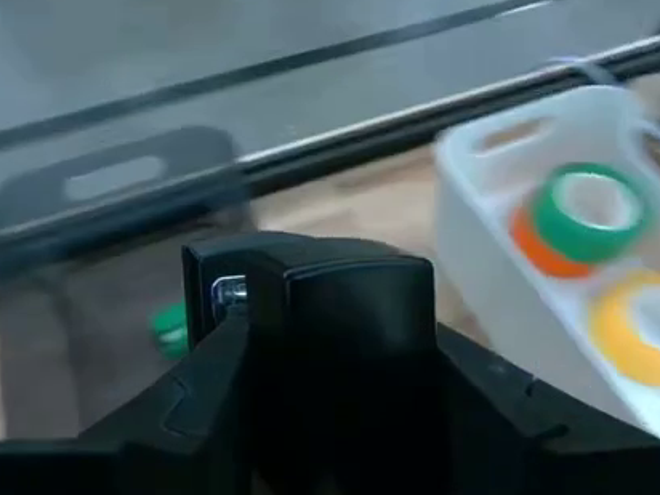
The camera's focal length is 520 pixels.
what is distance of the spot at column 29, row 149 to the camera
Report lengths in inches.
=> Roughly 53.8 in.
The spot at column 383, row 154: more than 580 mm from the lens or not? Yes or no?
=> No.
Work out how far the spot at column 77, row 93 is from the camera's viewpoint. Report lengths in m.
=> Depth: 1.507 m.
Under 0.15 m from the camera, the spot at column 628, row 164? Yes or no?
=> No.
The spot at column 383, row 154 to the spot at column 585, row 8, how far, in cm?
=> Approximately 190.4 cm.
